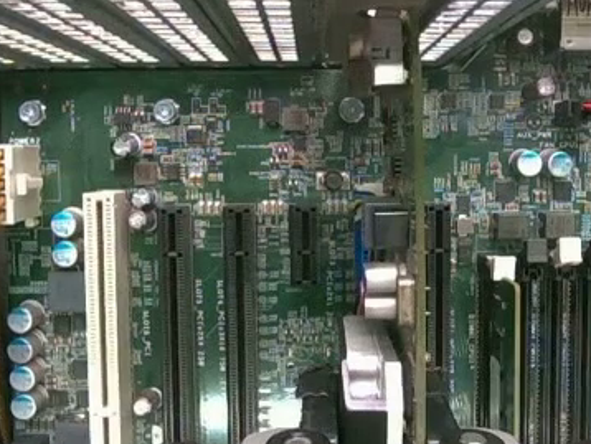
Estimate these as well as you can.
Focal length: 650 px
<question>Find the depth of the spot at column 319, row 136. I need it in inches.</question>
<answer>8.1 inches</answer>
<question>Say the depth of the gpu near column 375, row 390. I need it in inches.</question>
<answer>4.9 inches</answer>
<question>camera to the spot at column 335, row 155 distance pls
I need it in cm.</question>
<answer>20.6 centimetres</answer>
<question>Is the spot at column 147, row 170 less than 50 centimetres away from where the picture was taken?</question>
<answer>yes</answer>
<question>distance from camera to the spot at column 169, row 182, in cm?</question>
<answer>20.8 centimetres</answer>
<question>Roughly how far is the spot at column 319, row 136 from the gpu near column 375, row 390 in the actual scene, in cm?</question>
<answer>10.1 centimetres</answer>
